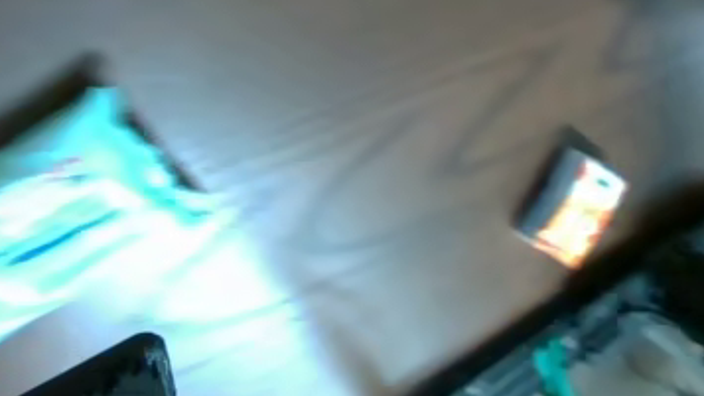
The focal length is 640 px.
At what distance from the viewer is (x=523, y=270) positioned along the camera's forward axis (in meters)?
0.462

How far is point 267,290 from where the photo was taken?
0.379 metres

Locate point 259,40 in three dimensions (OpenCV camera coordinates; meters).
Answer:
(-0.043, -0.076, 0.315)

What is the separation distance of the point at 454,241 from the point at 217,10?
21.0cm

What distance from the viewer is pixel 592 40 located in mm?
399

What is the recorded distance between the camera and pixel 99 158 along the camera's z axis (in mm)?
286

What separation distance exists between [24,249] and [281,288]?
13.3 cm

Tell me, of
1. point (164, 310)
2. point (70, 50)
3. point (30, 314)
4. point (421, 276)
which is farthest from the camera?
point (421, 276)

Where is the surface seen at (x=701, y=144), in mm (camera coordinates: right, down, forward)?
(290, -43, 491)

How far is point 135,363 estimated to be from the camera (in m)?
0.097

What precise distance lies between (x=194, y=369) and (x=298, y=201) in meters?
0.110

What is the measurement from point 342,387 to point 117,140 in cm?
22.9

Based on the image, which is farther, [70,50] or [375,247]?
[375,247]

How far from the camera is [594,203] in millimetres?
422

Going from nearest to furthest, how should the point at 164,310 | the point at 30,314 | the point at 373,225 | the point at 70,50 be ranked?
the point at 70,50
the point at 30,314
the point at 164,310
the point at 373,225

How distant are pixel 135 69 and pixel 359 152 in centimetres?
12.3

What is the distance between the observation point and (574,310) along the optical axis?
1.607 feet

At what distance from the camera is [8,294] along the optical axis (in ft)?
0.995

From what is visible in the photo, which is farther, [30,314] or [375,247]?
[375,247]

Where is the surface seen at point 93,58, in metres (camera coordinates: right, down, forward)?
(-0.109, -0.061, 0.292)

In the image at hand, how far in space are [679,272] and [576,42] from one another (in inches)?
8.23

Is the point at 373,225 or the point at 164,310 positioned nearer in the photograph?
the point at 164,310

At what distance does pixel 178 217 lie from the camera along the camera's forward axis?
0.322 metres
